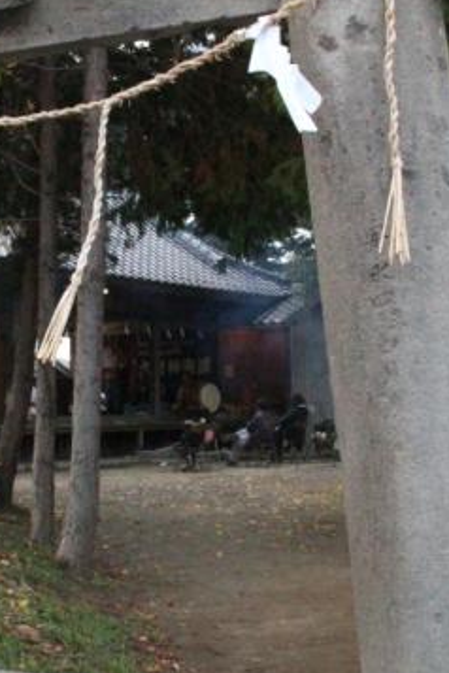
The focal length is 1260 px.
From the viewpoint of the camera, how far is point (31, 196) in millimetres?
14437

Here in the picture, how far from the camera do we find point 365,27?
349cm

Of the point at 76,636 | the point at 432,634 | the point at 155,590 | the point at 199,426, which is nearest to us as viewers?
the point at 432,634

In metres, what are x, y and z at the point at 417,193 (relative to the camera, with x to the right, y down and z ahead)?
(0.51, -0.38, 3.44)

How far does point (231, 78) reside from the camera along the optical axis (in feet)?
40.5

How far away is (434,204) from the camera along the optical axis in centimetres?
345

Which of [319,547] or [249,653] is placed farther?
[319,547]

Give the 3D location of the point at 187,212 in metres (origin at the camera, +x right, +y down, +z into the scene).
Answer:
(-0.42, -1.41, 14.27)

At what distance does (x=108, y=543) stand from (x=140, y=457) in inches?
466

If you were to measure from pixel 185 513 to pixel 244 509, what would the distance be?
0.98m

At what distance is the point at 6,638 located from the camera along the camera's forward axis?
26.5ft

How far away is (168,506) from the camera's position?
17.7 meters

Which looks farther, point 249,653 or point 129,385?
point 129,385

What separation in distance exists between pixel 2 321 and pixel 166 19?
2202 centimetres

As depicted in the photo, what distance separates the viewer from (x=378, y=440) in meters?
3.42

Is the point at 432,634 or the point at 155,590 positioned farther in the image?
the point at 155,590

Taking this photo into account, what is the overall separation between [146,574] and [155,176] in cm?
412

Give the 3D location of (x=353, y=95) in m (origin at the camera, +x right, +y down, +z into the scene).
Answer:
(0.35, -0.66, 3.48)

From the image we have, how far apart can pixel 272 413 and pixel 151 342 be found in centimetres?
344

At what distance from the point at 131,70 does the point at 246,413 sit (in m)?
16.6

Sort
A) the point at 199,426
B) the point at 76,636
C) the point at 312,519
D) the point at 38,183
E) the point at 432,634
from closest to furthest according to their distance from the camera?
1. the point at 432,634
2. the point at 76,636
3. the point at 38,183
4. the point at 312,519
5. the point at 199,426

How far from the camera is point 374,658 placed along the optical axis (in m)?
3.45

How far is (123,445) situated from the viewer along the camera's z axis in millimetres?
27077
